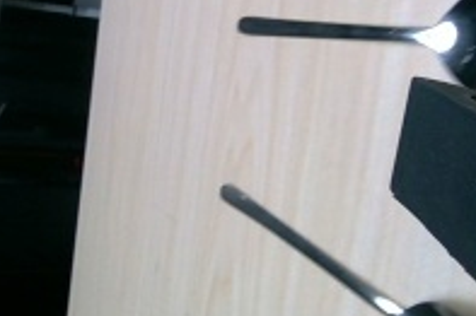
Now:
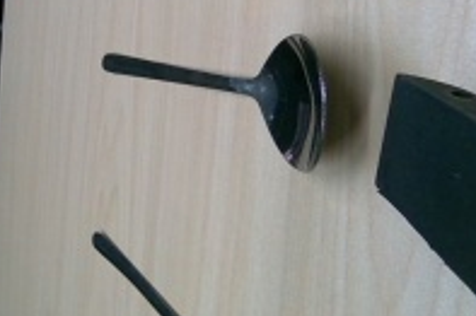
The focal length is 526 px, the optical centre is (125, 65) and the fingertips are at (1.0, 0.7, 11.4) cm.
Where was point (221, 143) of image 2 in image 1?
[386, 91]
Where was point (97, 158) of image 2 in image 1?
[226, 115]
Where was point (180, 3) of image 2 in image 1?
out of view
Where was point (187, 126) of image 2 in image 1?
[343, 78]
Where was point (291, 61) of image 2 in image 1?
out of view
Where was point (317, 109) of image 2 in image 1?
out of view
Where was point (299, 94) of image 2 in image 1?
out of view
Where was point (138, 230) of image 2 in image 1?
[278, 179]
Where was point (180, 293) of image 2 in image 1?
[328, 234]
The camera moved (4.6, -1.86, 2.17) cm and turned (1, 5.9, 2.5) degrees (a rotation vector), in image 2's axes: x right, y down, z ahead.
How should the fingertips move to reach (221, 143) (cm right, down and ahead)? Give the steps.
Match in image 1: (386, 91)
Lens distortion: small
Without the rotation = (386, 91) rotated by (-1, -5.9, -2.5) degrees = (323, 89)
Shift in x = 323 - 221 = 102 px
Pixels from centre = 323 - 125 = 198 px
Depth = (focal length · move right - pixels from centre · move ahead) / shift = (526 · 4.6 - 198 · 2.17) / 102 = (2419.6 - 429.66) / 102 = 1989.94 / 102 = 19.5 cm
Right of the camera = (x - centre x) · depth / focal length = (221 - 125) · 19.5 / 526 = 3.6 cm
Down from the camera = (y - centre y) · depth / focal length = (143 - 65) · 19.5 / 526 = 2.9 cm
From the fingertips = (right, down, depth) - fingertips = (3.6, 2.9, 19.5) - (1.0, 0.7, 11.4) = (2.6, 2.2, 8.1) cm
Would closing now pinch that exact spot? no
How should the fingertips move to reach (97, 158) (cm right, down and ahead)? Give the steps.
Match in image 1: (226, 115)
Lens distortion: small
Without the rotation = (226, 115) rotated by (-1, -5.9, -2.5) degrees = (173, 120)
Shift in x = 173 - 97 = 76 px
Pixels from centre = 173 - 125 = 48 px
Depth = (focal length · move right - pixels from centre · move ahead) / shift = (526 · 4.6 - 48 · 2.17) / 76 = (2419.6 - 104.16) / 76 = 2315.44 / 76 = 30.5 cm
Right of the camera = (x - centre x) · depth / focal length = (97 - 125) · 30.5 / 526 = -1.6 cm
Down from the camera = (y - centre y) · depth / focal length = (158 - 65) · 30.5 / 526 = 5.4 cm
From the fingertips = (right, down, depth) - fingertips = (-1.6, 5.4, 30.5) - (1.0, 0.7, 11.4) = (-2.6, 4.7, 19.1) cm
Would closing now pinch that exact spot? no
